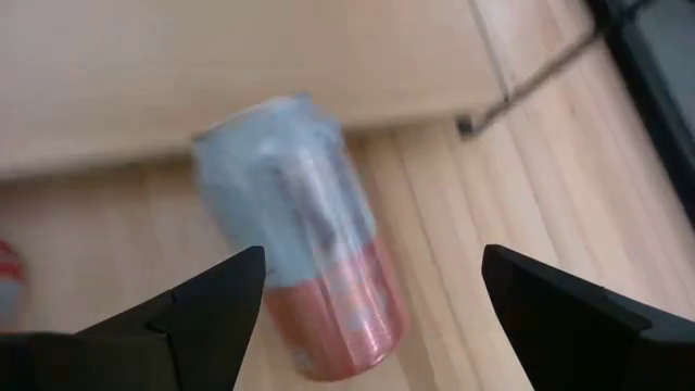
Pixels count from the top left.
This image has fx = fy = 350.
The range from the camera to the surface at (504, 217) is 25.1cm.
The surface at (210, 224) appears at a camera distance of 21.1cm.
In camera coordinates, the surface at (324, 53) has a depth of 20.8cm.
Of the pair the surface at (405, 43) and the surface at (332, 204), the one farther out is the surface at (405, 43).
